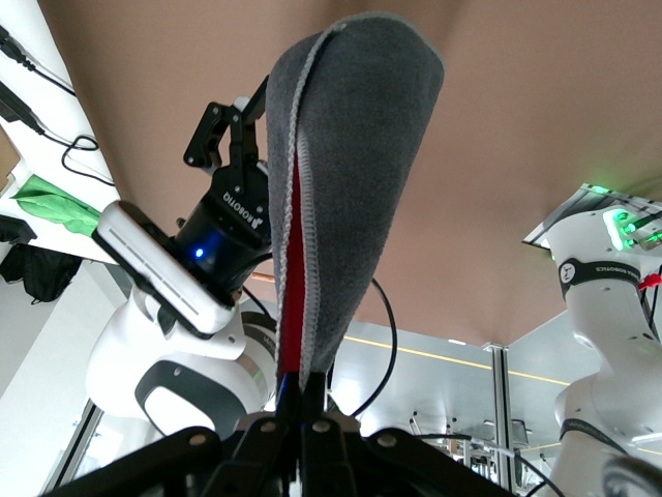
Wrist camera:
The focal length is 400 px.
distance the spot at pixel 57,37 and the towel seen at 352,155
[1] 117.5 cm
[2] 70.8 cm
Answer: [2]
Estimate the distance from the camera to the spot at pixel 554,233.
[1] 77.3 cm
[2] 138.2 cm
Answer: [1]
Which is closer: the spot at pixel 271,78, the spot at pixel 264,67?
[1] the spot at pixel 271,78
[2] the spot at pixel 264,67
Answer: [1]
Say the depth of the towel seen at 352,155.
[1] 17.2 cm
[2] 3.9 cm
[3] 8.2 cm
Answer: [1]
